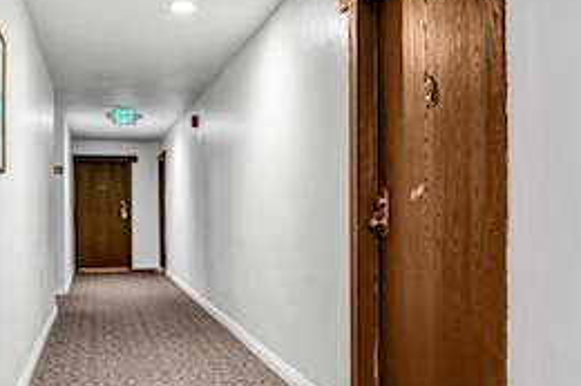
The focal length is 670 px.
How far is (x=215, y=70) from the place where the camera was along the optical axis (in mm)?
5956

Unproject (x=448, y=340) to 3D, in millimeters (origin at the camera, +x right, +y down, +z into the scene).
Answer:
(546, 512, 2290)

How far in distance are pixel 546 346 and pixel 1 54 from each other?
250 cm

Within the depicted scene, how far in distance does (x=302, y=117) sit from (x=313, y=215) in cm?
57

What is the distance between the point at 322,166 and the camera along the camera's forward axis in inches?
132

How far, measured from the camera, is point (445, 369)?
2308 mm

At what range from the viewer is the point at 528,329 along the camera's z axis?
1747mm

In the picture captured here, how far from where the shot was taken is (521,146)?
5.82 ft

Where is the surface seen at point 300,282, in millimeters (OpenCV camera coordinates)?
(59, 501, 3708)

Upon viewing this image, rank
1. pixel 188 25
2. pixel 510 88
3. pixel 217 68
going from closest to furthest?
pixel 510 88 → pixel 188 25 → pixel 217 68

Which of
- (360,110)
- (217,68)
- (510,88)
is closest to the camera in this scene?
(510,88)

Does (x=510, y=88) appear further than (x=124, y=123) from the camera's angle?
No

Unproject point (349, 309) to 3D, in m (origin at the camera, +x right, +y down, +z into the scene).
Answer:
(0.27, 0.52, 2.98)

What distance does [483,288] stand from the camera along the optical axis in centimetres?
195

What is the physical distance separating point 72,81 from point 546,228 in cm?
562

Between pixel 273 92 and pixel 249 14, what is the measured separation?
0.53 metres

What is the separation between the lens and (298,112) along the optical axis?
3.76 metres

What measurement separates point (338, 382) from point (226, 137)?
121 inches

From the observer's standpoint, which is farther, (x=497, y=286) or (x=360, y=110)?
(x=360, y=110)

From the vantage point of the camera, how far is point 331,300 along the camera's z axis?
127 inches

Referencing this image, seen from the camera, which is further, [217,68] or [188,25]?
[217,68]

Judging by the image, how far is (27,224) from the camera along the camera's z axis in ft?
13.4

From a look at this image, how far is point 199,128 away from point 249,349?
307cm
